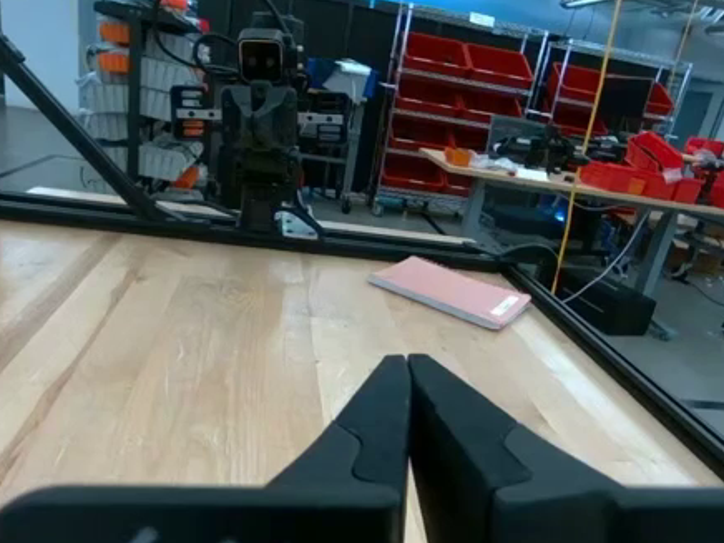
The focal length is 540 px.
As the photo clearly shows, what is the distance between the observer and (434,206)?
501.3 centimetres

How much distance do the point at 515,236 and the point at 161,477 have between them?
128.47 inches

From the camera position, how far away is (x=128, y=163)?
2.700 meters

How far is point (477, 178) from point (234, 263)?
7.034 ft

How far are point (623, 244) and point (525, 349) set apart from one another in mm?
3600

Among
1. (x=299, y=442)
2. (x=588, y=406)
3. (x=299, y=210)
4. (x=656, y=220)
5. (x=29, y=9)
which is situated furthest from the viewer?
(x=29, y=9)

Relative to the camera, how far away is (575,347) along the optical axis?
580 millimetres

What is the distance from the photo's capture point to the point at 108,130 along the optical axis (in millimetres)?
2653

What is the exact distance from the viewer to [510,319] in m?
0.612

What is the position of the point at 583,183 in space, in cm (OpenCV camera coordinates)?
(108.4, -43.0, 265.6)

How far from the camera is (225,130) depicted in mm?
553

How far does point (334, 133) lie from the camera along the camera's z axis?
0.595m

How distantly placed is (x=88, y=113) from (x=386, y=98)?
2.490 meters

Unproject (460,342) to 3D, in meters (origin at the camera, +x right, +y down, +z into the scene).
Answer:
(0.100, 0.073, 0.547)

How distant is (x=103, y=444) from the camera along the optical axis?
32.3 centimetres

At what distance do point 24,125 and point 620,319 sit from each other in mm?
5149

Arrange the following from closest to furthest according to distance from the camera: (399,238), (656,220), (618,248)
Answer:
(399,238), (656,220), (618,248)

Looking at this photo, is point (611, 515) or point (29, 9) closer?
point (611, 515)

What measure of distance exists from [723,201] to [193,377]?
10.218ft

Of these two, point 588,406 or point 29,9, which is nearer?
point 588,406

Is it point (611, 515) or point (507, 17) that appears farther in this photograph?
point (507, 17)

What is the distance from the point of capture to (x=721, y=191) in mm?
2763

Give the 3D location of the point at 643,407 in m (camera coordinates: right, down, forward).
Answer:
(0.253, 0.123, 0.483)
